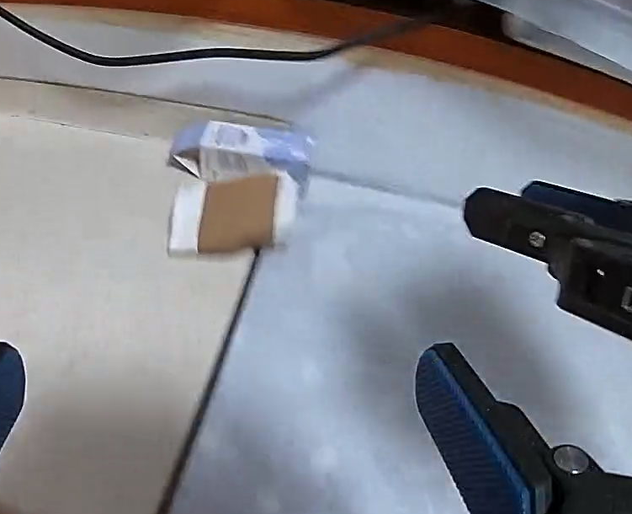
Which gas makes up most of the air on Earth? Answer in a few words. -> Nitrogen gas
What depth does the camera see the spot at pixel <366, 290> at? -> 35.5 centimetres
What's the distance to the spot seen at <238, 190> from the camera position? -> 35.0 centimetres
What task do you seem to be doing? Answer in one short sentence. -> I seem to be reaching towards some small items on a flat surface to pick them up.
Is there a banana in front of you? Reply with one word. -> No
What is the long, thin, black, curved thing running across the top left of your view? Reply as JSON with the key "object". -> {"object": "cable"}
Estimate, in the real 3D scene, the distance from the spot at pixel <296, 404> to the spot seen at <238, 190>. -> 14.9 centimetres
